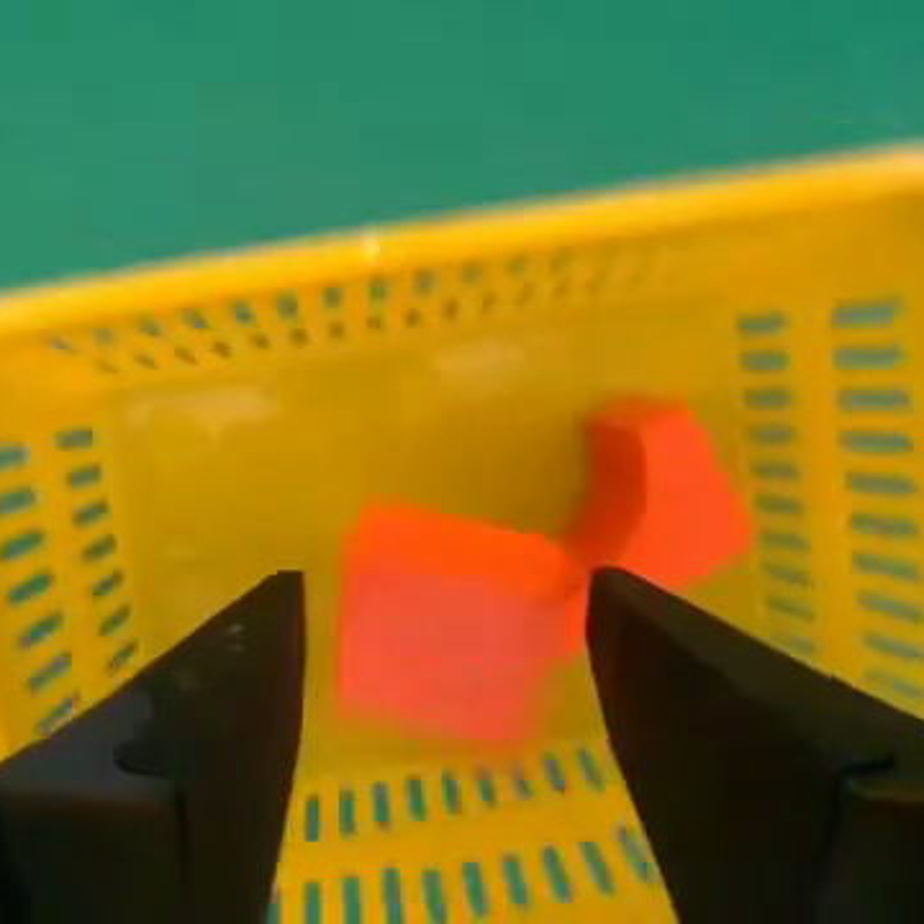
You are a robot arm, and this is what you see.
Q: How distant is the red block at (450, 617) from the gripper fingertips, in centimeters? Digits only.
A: 2.8
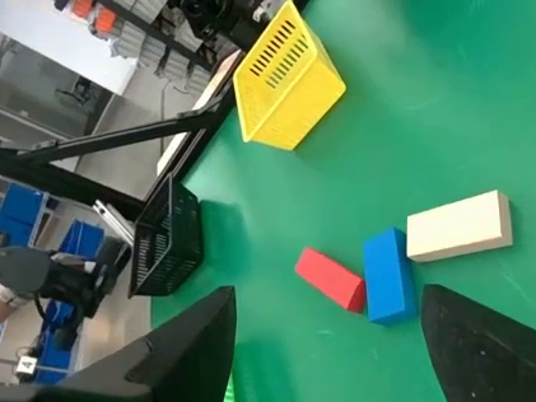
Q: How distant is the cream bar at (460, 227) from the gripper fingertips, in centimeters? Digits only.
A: 16.2
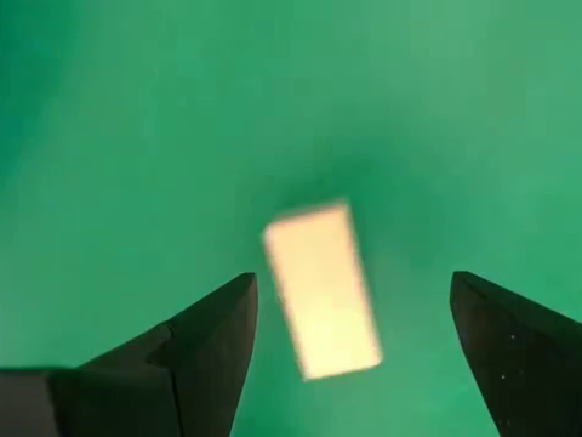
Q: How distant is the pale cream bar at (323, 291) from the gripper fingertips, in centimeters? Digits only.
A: 3.6
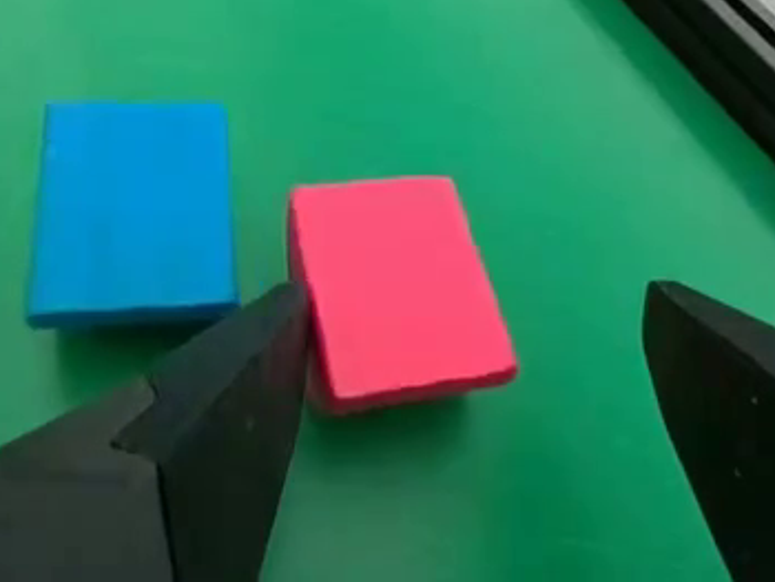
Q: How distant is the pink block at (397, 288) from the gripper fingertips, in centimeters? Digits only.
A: 1.2
